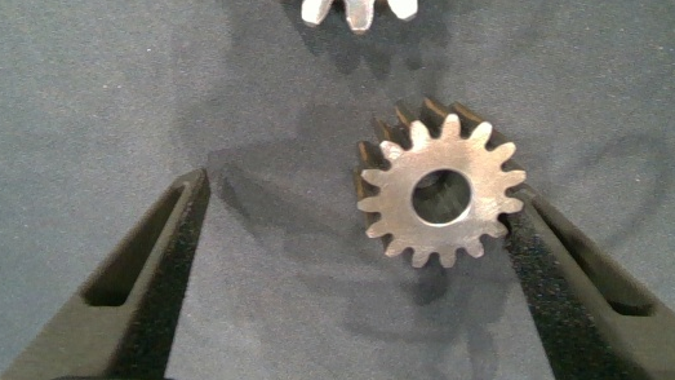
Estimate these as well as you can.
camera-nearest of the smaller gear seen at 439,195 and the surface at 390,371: the smaller gear seen at 439,195
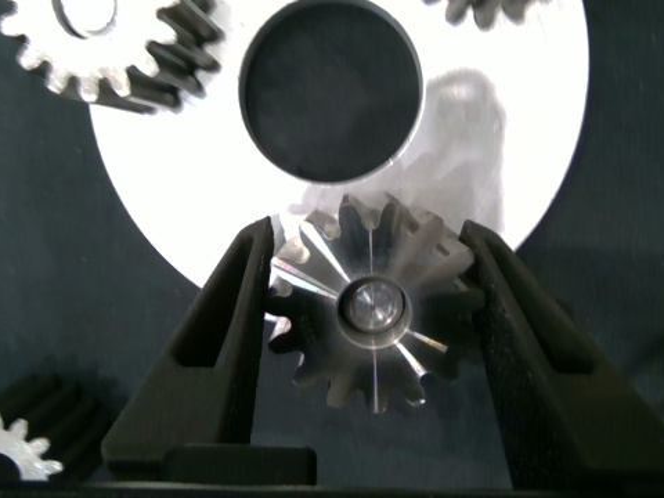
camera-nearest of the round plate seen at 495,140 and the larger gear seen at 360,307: the larger gear
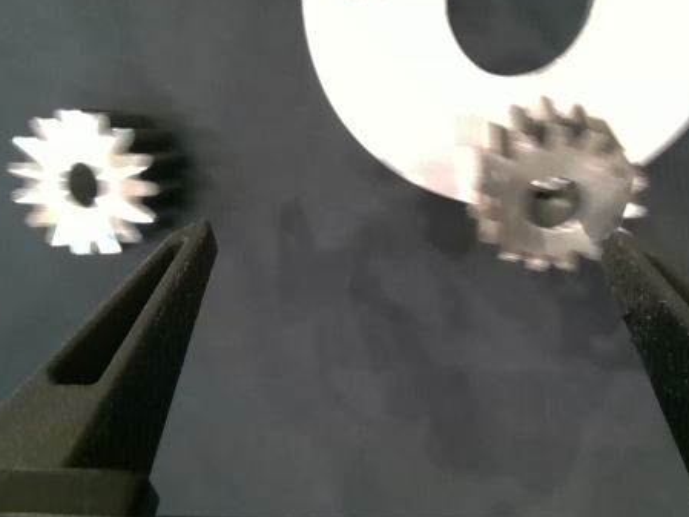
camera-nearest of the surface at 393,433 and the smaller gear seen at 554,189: the smaller gear seen at 554,189
